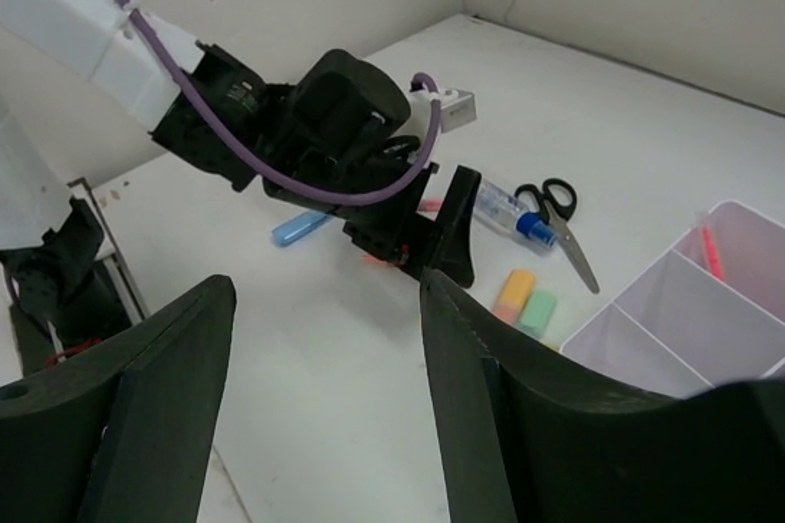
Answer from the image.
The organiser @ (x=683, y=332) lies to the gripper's right.
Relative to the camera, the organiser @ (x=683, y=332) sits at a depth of 40.7 cm.
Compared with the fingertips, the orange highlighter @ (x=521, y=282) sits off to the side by 16.3 cm right.
